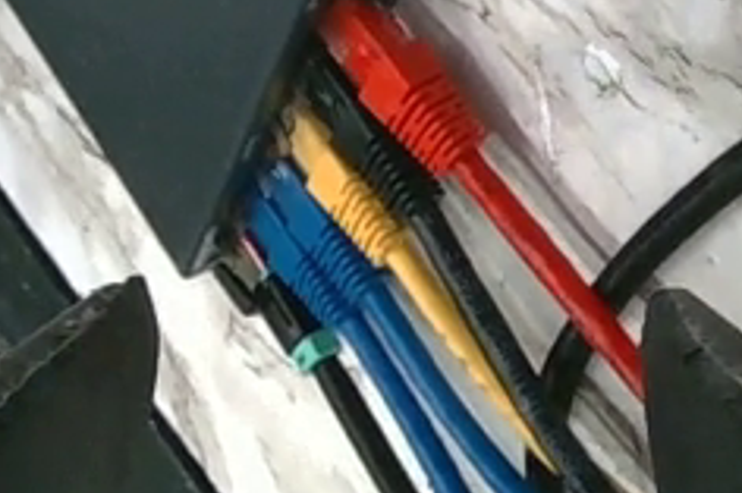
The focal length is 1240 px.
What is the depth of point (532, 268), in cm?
20.1
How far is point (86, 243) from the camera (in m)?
0.377
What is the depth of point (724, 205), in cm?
18.0
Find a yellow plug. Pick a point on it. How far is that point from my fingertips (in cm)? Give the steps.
Where the fingertips would meet: at (395, 315), depth ~ 14.9 cm
Yellow plug: at (341, 189), depth ~ 22.6 cm
Forward = object depth - fingertip depth = 22.6 - 14.9 = 7.7 cm
Right of the fingertips ~ -1.3 cm
Down from the fingertips ~ -1.3 cm
Straight-line distance = sqrt(forward**2 + right**2 + down**2) = sqrt(7.7**2 + (-1.3)**2 + (-1.3)**2) = 7.9 cm
